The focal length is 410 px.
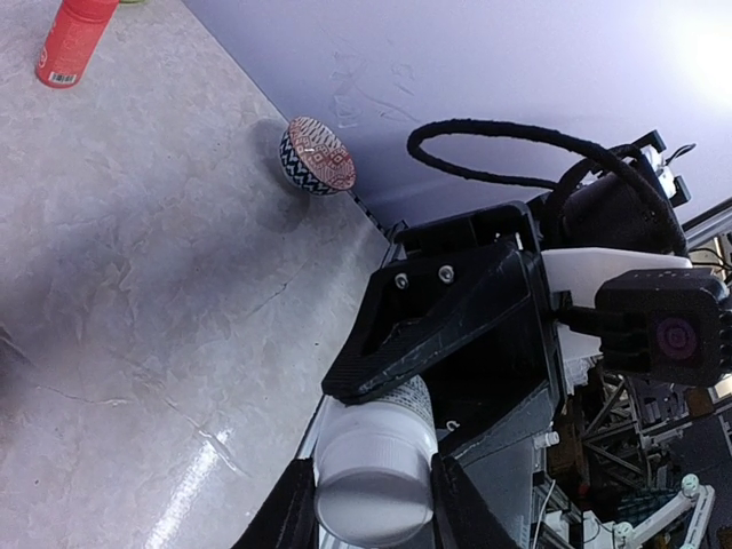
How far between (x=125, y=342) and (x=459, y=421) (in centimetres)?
24.9

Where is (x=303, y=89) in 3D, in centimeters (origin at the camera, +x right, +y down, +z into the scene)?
(-10.7, -31.1, 62.5)

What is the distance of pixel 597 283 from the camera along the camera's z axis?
14.4cm

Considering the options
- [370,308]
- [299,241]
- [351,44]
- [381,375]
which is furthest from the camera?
[351,44]

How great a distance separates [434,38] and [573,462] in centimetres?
329.8

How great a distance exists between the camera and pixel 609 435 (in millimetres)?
3054

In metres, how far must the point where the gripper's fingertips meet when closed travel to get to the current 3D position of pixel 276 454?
0.263

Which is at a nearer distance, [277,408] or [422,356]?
[422,356]

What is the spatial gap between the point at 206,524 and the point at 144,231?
0.807ft

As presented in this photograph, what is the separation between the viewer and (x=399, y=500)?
0.263 ft

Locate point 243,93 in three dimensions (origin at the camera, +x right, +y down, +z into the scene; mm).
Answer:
(-176, -258, 516)

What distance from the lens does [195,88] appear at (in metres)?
0.442

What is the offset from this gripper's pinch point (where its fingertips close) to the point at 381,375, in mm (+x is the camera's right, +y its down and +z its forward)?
(2, -24, 11)

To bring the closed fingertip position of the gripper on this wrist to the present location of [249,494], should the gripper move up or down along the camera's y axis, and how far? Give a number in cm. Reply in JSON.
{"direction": "down", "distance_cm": 12.6}

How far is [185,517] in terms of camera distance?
23.5cm

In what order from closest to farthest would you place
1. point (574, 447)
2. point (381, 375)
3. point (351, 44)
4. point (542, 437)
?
point (381, 375) < point (351, 44) < point (542, 437) < point (574, 447)

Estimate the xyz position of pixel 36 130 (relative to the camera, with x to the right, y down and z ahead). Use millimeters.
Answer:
(-289, -126, 253)

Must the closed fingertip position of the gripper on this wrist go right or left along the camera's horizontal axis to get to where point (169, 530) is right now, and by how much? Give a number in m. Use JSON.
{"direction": "left", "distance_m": 0.140}

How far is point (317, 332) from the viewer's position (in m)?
0.431

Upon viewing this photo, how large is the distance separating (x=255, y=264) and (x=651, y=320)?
36.3 cm

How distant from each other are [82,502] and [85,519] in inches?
0.46

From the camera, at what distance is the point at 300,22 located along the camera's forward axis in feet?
1.836

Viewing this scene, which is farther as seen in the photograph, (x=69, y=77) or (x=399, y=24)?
(x=399, y=24)

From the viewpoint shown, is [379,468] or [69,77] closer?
[379,468]

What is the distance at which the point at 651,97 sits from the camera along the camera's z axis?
48.1 centimetres

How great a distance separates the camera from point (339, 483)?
0.081 meters

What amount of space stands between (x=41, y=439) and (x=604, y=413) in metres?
4.182
